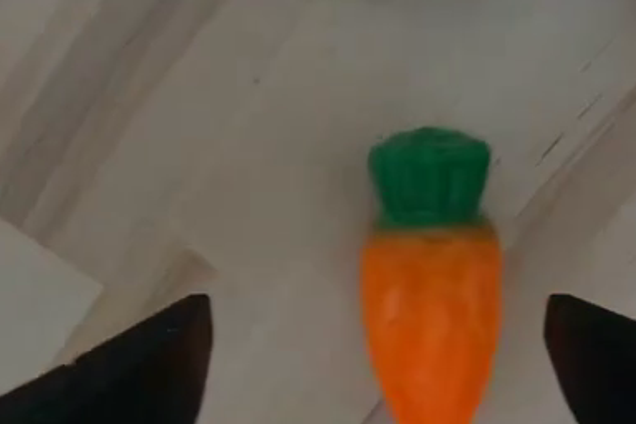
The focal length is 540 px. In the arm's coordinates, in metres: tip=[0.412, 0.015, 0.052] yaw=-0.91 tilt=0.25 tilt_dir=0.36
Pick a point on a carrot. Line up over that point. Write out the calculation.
Carrot: at (431, 252)
Where the gripper would land: (360, 284)
Offset right in the picture ≈ 0.017 m
Offset up in the picture ≈ 0.011 m
Picture right, in the arm's axes = (cos(yaw), sin(yaw)) = (cos(-0.91), sin(-0.91)) = (0.614, -0.790)
Picture up, in the arm's axes = (-sin(yaw), cos(yaw)) = (0.790, 0.614)
Move = offset right × picture right + offset up × picture up = 0.017 × (0.614, -0.790) + 0.011 × (0.790, 0.614) = (0.019, -0.007) m
Target = tip + move = (0.412, 0.015) + (0.019, -0.007) = (0.431, 0.008) m
Length of the move = √(0.019² + (-0.007)²) = 0.02025 m
Lined up to begin with (within 0.02 m)? 0.02025 ≥ 0.02, so no
